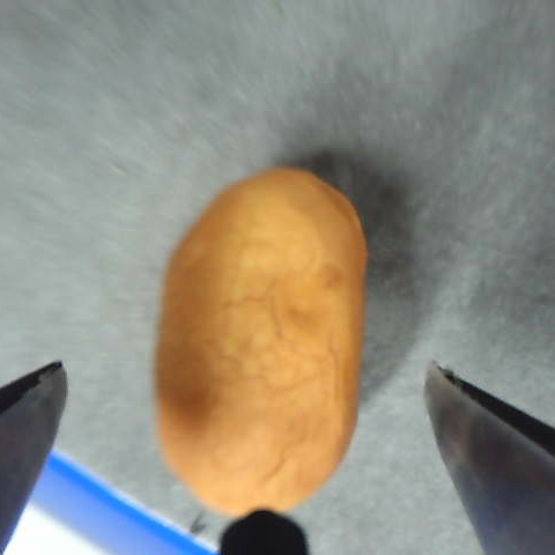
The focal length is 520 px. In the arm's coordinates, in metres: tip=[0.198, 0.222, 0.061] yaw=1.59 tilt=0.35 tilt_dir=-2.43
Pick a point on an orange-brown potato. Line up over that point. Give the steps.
Orange-brown potato: pixel (264, 348)
Going straight down, the gripper lands at: (260, 401)
Gap right in the picture ≈ 0.001 m
Gap up in the picture ≈ 0.013 m
Picture right, in the arm's axes = (cos(yaw), sin(yaw)) = (cos(1.59), sin(1.59)) = (-0.019, 1.000)
Picture up, in the arm's axes = (-sin(yaw), cos(yaw)) = (-1.000, -0.019)
Move = gap right × picture right + gap up × picture up = 0.001 × (-0.019, 1.000) + 0.013 × (-1.000, -0.019) = (-0.013, 0.001) m
Target = tip + move = (0.198, 0.222) + (-0.013, 0.001) = (0.185, 0.223) m
Length of the move = √((-0.013)² + 0.001²) = 0.013 m
Lined up already (within 0.02 m)? 0.013 < 0.02, so yes
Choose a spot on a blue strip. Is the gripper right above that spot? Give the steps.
Blue strip: pixel (108, 497)
Going straight down, the gripper lands at: (260, 401)
Gap right in the picture ≈ -0.070 m
Gap up in the picture ≈ -0.065 m
Picture right, in the arm's axes = (cos(yaw), sin(yaw)) = (cos(1.59), sin(1.59)) = (-0.019, 1.000)
Picture up, in the arm's axes = (-sin(yaw), cos(yaw)) = (-1.000, -0.019)
Move = gap right × picture right + gap up × picture up = -0.070 × (-0.019, 1.000) + (-0.065) × (-1.000, -0.019) = (0.066, -0.069) m
Target = tip + move = (0.198, 0.222) + (0.066, -0.069) = (0.264, 0.153) m
Length of the move = √(0.066² + (-0.069)²) = 0.095 m
Lined up (within 0.02 m)? 0.095 ≥ 0.02, so no
